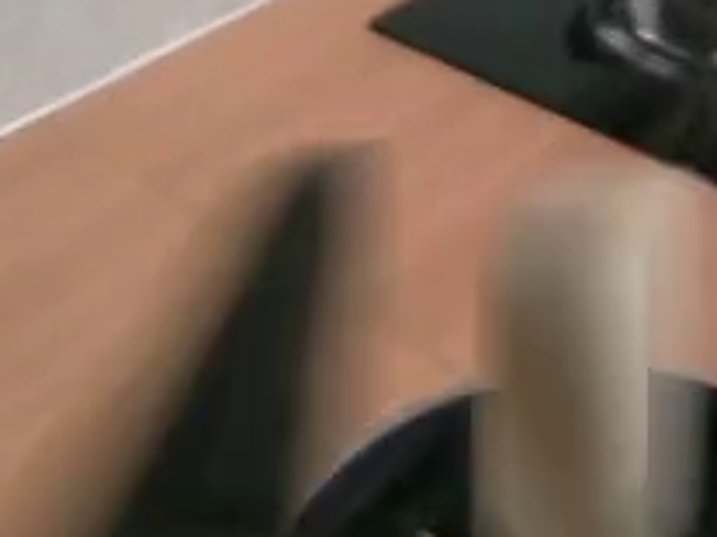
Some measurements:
Give me the depth of pixel (382, 504). Use centimeters. Leave out the unit.
21.3
Pixel (29, 341) is how far from the camera? Use centimeters. Leave out the unit.
51.8
From where the camera is, is pixel (386, 223) the more distant one compared to pixel (479, 22)? (yes/no)
No.
which is deeper pixel (303, 12) or pixel (237, 185)
pixel (303, 12)
Looking at this photo, what's the depth of pixel (275, 81)? Use centimeters. Leave out the unit.
68.8
Let me check the distance from pixel (29, 341) to pixel (275, 81). Use centimeters. Leave out the unit.
24.2
What is the Euclidean distance between pixel (479, 22) and pixel (237, 185)? Use centimeters. Leave out the unit.
22.6
